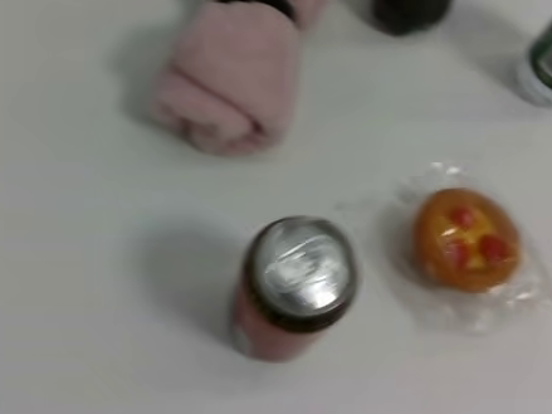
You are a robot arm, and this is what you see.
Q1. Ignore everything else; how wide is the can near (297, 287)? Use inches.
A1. Around 2.3 inches, I'd say.

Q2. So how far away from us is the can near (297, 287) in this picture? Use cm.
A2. That's 38.9 centimetres.

